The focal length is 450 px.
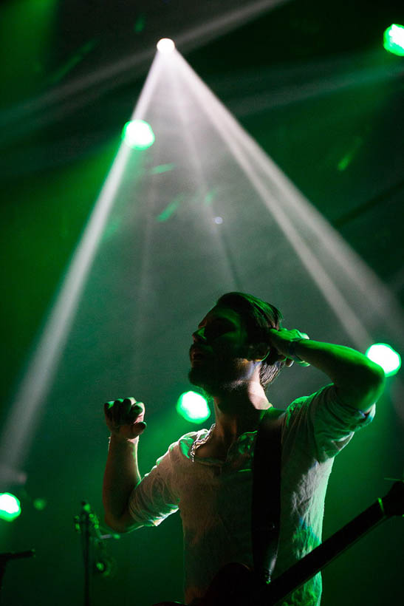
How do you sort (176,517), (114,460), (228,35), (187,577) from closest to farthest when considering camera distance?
(187,577)
(114,460)
(228,35)
(176,517)

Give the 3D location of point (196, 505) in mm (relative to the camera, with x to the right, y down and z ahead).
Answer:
(-23, 773, 1700)

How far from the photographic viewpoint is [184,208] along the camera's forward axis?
4207 mm

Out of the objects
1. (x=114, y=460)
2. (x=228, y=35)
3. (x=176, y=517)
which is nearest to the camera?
(x=114, y=460)

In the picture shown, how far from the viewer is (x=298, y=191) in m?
3.95

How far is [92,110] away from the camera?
12.9 feet

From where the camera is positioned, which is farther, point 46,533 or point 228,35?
point 46,533

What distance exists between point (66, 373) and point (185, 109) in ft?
9.17

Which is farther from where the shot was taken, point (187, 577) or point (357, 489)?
point (357, 489)

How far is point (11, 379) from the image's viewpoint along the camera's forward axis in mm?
4473

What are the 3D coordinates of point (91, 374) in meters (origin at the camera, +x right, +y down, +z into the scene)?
(-1.13, 0.73, 4.55)

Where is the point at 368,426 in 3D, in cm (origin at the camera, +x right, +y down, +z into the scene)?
(137, 102, 368)

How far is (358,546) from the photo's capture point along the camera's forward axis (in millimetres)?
3520

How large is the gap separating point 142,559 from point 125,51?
4546 mm

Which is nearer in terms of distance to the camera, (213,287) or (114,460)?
(114,460)

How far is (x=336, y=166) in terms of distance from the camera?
3727 millimetres

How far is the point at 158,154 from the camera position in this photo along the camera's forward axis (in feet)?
13.8

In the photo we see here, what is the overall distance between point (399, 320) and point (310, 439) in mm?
2433

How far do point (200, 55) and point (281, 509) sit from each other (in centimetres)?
343

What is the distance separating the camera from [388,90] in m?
3.47

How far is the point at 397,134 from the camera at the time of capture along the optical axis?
352cm

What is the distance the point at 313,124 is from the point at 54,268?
2.76 metres

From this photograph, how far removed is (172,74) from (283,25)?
1.00 meters
